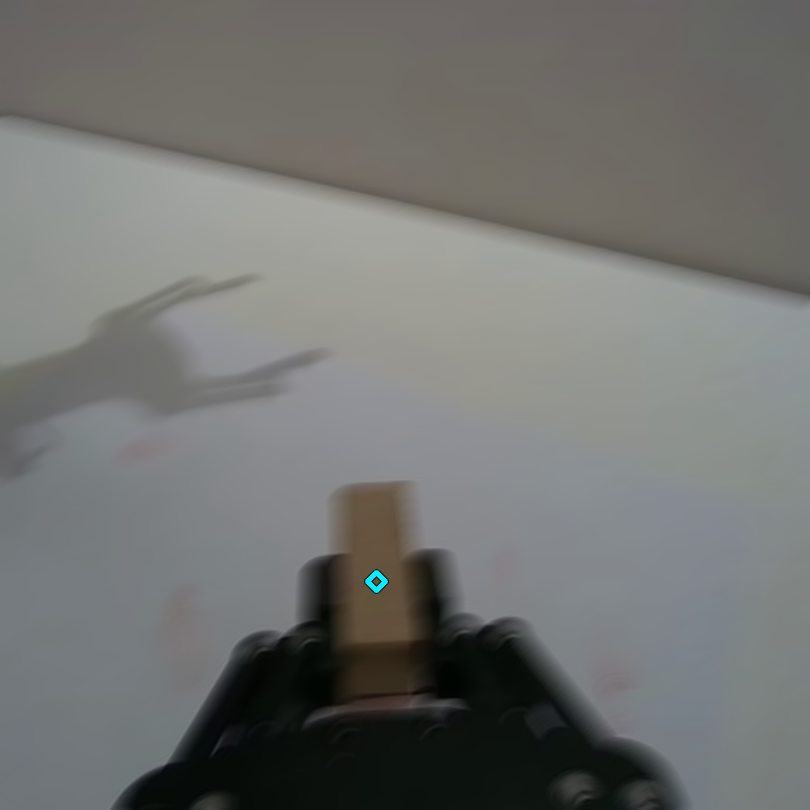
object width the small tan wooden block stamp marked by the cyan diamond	2 centimetres
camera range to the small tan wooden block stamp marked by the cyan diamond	16 centimetres
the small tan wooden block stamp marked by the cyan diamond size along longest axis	5 centimetres
